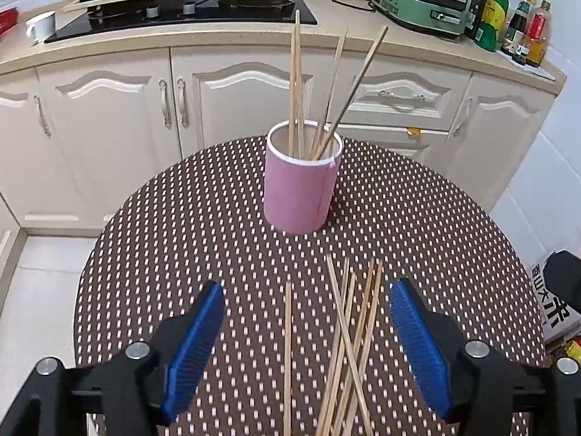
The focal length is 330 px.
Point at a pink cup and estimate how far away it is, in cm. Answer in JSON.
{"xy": [298, 188], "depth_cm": 33.5}
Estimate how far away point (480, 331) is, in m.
0.312
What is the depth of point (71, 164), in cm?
82.3
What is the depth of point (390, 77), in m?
0.788
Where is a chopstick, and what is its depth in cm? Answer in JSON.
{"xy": [321, 149], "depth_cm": 35.7}
